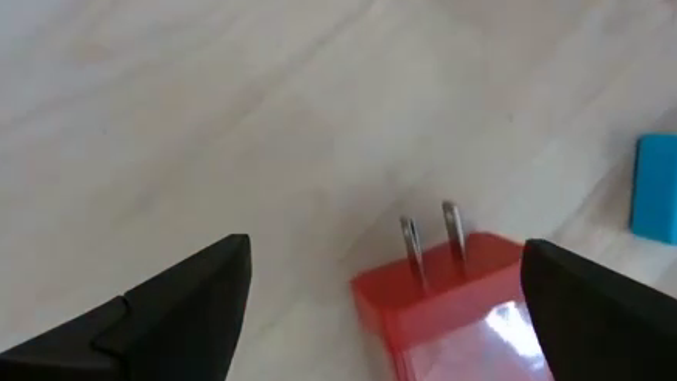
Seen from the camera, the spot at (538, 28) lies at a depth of 6 inches.
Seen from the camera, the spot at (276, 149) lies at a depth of 5 inches.
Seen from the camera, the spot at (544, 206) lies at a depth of 6 inches.
